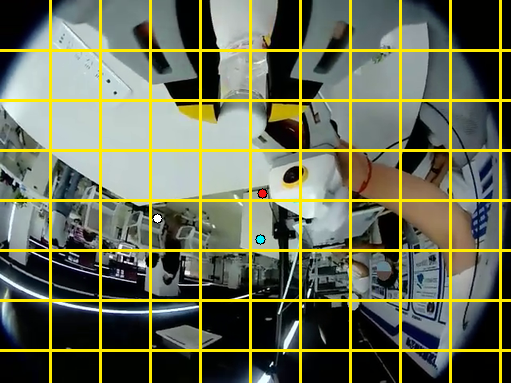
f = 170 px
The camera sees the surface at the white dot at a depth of 8.5 feet.
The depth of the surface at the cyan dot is 6.4 feet.
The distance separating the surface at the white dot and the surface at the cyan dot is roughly 5.9 feet.
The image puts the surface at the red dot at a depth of 7.1 feet.
